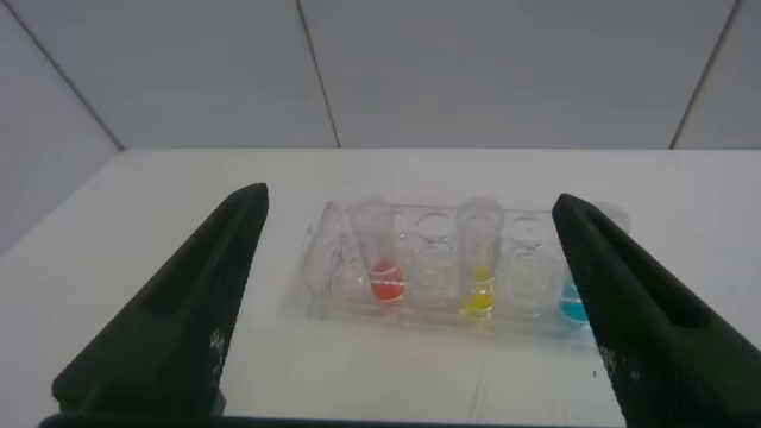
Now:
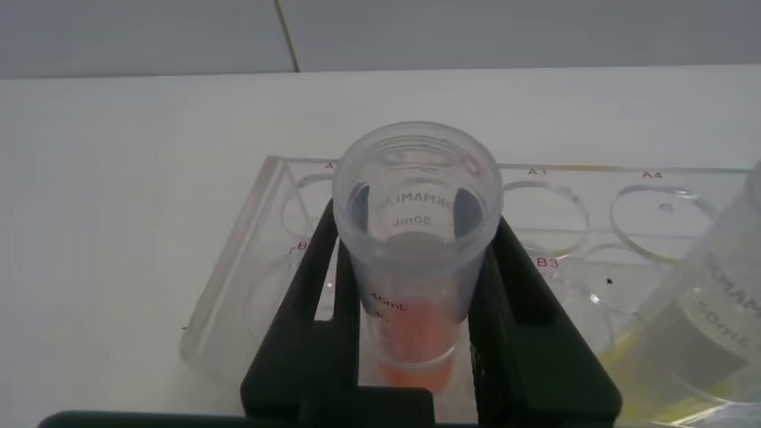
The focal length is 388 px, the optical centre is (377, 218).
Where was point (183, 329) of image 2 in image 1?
[282, 283]
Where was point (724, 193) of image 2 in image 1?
hidden
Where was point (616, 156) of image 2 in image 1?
[518, 202]
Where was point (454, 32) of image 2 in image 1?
[434, 128]
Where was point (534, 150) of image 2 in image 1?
[474, 197]
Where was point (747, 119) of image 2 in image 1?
[596, 183]
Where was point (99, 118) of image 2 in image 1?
[222, 170]
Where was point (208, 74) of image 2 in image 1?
[289, 145]
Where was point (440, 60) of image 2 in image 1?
[427, 142]
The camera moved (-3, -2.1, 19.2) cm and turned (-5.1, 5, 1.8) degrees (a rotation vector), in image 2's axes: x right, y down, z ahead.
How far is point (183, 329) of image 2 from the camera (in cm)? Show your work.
Same point in image 1: (282, 283)
Lens distortion: small
Without the rotation = (282, 283) rotated by (5.1, -5, -1.8) degrees = (248, 253)
Shift in y = 253 − 329 = -76 px
Pixels from centre = 253 − 218 = 35 px
Depth = (focal length × move down − pixels from centre × move ahead) / shift = (388 × (-2.1) − 35 × 19.2) / (-76) = (-814.8 − 672) / (-76) = -1486.8 / (-76) = 19.6 cm
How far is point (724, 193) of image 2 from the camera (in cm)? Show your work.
Same point in image 1: hidden, so can't triangulate
Depth ≈ 20.3 cm
